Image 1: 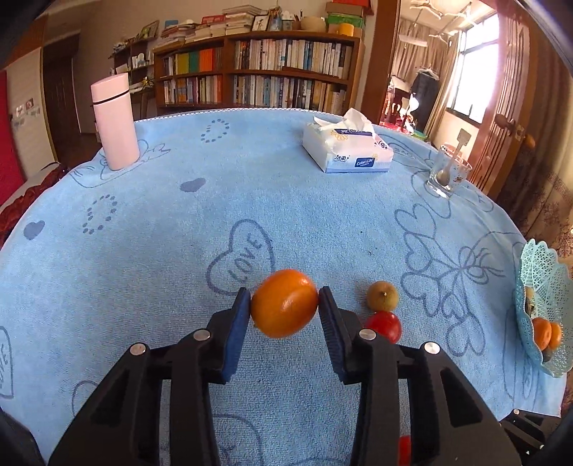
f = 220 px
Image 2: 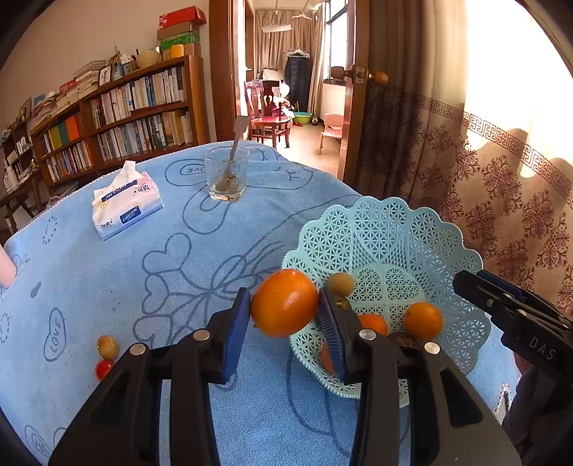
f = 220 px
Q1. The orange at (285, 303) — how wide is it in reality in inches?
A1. Close to 1.6 in.

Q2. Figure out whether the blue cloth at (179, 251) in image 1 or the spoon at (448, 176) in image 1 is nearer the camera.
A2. The blue cloth sits closer.

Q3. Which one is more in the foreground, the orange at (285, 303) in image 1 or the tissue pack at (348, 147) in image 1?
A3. Should be the orange.

